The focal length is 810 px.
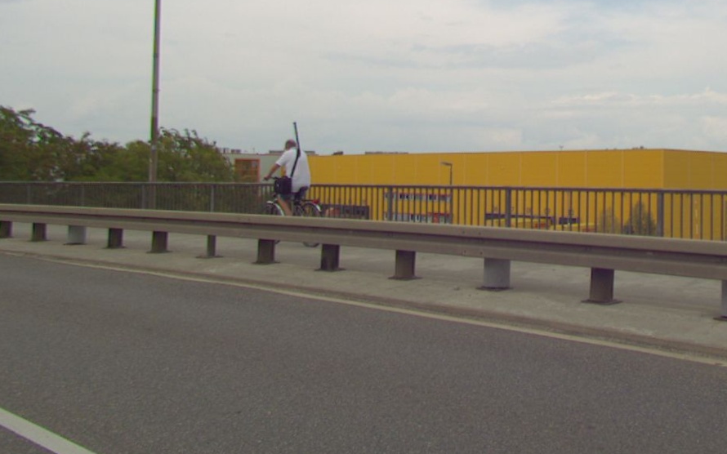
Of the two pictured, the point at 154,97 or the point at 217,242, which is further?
the point at 154,97

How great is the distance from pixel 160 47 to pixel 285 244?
29.5ft

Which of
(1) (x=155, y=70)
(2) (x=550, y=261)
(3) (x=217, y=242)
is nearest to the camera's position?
(2) (x=550, y=261)

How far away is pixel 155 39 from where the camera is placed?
62.1ft

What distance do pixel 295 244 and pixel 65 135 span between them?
55532mm

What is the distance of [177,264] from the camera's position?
10.6 meters

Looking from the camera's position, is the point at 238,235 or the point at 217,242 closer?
the point at 217,242

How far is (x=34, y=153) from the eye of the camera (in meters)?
52.5

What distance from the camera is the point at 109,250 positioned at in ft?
41.5

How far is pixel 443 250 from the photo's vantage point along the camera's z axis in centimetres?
1061

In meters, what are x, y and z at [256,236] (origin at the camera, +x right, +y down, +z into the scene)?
(-1.62, 0.12, 13.42)

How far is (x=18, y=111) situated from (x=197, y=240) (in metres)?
51.1

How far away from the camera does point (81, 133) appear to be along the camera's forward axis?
5535 cm

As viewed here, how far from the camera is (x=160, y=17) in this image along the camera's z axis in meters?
19.0

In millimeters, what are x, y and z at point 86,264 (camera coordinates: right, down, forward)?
(-3416, 426, 11257)

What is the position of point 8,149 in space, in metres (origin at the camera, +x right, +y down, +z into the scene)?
(-17.75, -4.04, 45.47)

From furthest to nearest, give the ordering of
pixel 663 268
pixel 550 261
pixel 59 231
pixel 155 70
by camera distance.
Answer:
pixel 155 70, pixel 59 231, pixel 550 261, pixel 663 268

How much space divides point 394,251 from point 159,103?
10.1 metres

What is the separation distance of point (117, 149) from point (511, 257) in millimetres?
49947

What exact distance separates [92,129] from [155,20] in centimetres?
3878

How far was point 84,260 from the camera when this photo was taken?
450 inches

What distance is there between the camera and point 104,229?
15.8 metres

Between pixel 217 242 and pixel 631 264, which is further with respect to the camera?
pixel 217 242
